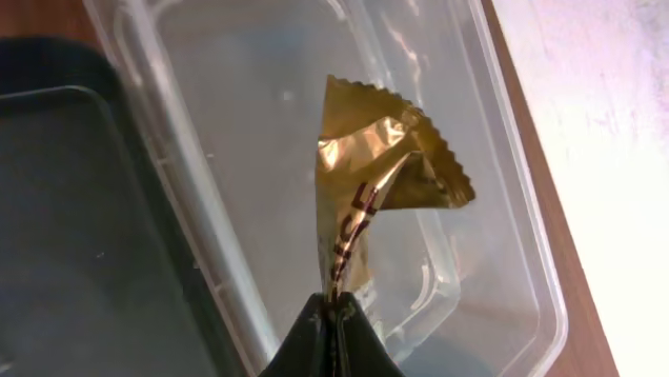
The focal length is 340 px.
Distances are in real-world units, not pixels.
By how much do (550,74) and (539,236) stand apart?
0.810 ft

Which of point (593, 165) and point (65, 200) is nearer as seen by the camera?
point (65, 200)

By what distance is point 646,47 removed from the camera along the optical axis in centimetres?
30.4

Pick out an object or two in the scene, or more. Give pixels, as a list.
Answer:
- gold-brown foil wrapper (383,178)

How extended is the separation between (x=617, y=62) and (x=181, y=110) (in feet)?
1.284

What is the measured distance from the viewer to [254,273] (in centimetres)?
22.2

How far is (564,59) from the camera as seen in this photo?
35.8 centimetres

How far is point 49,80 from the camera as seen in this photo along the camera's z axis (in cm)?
18.0

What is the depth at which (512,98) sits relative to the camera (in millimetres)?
393

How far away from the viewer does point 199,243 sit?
0.202 metres

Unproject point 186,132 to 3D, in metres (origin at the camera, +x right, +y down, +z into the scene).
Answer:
(-0.092, -0.035, 0.212)

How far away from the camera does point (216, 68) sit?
0.739 feet

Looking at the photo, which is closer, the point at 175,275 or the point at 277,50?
the point at 175,275

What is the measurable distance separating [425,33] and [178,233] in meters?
0.209

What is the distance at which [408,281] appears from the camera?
28.8cm

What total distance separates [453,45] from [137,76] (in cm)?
19.2

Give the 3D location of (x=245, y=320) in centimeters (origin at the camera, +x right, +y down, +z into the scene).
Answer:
(-5.5, 8.2, 21.1)

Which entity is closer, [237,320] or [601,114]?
[237,320]
